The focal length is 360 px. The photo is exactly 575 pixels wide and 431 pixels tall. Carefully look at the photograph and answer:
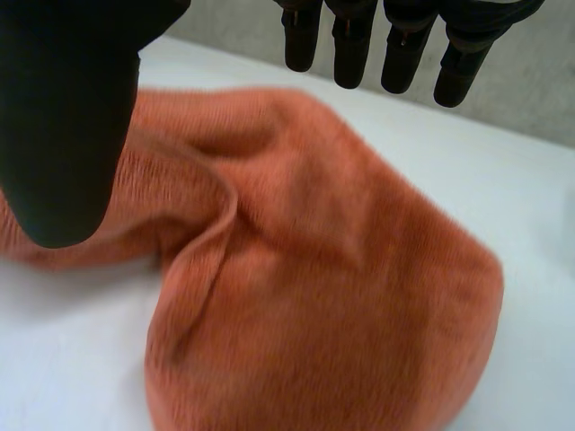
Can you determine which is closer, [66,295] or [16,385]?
[16,385]

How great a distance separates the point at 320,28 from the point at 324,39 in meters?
0.02

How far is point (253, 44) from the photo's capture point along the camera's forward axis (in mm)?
720

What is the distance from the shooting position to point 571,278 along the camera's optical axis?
26.1 cm

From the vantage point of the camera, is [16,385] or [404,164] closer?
[16,385]

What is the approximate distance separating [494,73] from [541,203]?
0.972 ft

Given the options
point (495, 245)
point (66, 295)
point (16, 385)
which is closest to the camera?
point (16, 385)

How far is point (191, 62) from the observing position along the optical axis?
0.65 meters

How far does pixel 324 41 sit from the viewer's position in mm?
652

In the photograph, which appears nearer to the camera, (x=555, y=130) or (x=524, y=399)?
(x=524, y=399)

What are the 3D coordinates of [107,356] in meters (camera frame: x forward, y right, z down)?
(0.178, -0.090, 0.073)

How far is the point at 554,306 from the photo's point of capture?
0.769 feet

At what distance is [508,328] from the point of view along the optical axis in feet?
0.70

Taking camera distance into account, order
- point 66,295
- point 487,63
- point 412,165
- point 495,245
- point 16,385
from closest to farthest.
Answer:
point 16,385 → point 66,295 → point 495,245 → point 412,165 → point 487,63

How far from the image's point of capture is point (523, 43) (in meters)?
0.52

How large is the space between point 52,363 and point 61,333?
0.053 feet

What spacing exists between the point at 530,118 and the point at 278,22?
1.542ft

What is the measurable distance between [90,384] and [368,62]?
2.061 ft

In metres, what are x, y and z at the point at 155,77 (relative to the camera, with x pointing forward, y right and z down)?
(0.552, -0.201, -0.212)

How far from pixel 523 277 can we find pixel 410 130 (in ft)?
0.95

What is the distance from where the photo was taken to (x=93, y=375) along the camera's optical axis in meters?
0.17

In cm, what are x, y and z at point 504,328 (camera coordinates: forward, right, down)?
(21.3, 13.3, 7.0)

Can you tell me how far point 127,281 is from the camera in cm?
21.0
